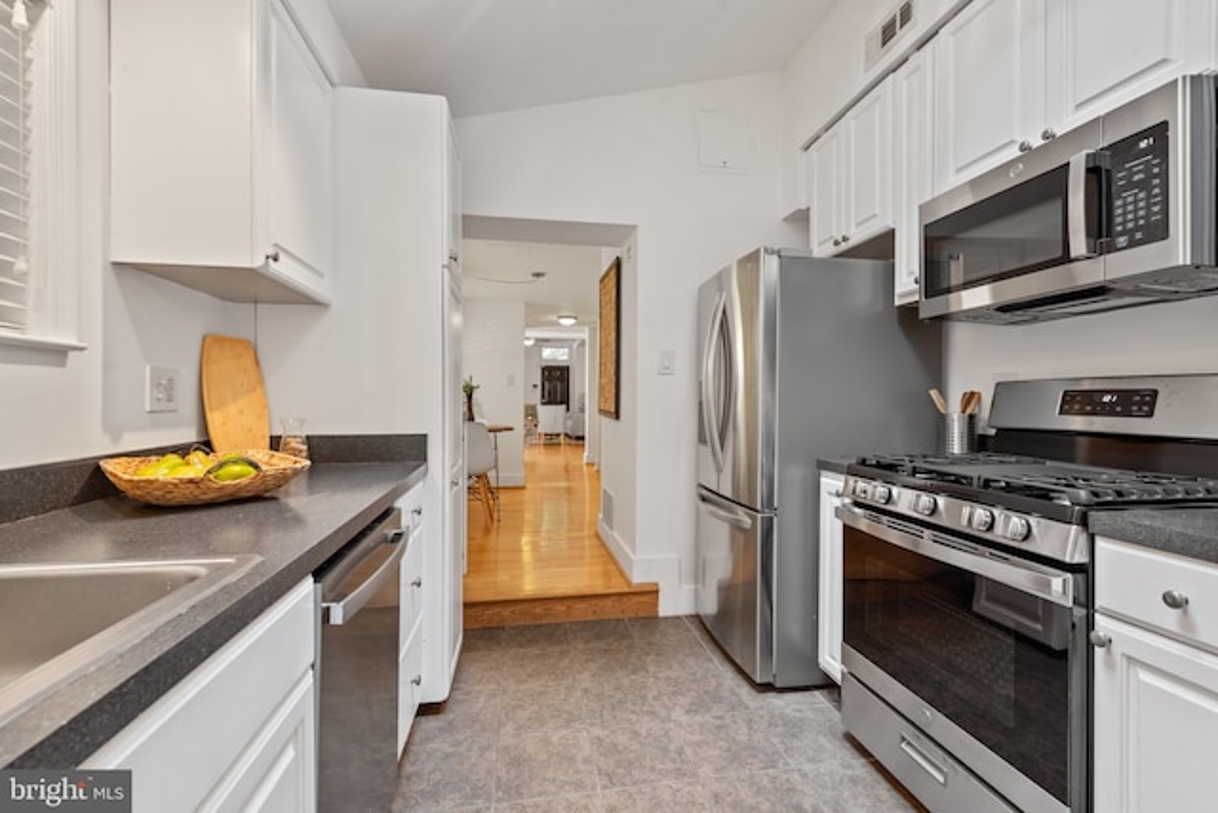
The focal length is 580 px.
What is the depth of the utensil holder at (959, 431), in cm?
204.9
